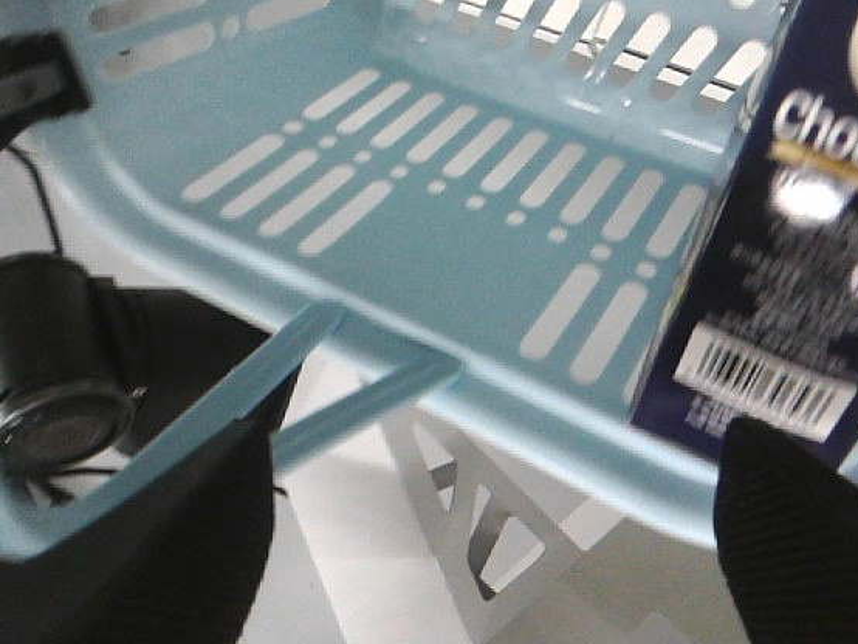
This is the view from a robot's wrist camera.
Tell me whether the jaws would still fall short of the basket handle once pushed 7.7 cm along their axis.
A) No
B) Yes
=> A) No
Alignment to the basket handle, two components please: lateral and vertical.
A) 10.3 cm right; 4.1 cm down
B) 10.3 cm left; 4.1 cm down
C) 10.3 cm right; 4.1 cm up
D) 10.3 cm left; 4.1 cm up
=> B) 10.3 cm left; 4.1 cm down
